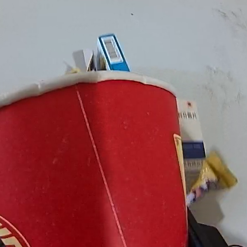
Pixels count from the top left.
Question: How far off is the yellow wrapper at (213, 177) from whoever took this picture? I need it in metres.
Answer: 0.211 metres

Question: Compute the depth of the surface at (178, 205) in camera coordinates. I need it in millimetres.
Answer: 84 millimetres

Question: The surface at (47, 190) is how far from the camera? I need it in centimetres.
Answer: 6.5 centimetres

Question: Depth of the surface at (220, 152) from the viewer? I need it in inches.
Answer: 11.0 inches

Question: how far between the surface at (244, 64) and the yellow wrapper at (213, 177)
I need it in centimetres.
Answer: 21.9 centimetres

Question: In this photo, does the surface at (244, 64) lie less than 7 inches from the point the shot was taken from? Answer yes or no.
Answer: No

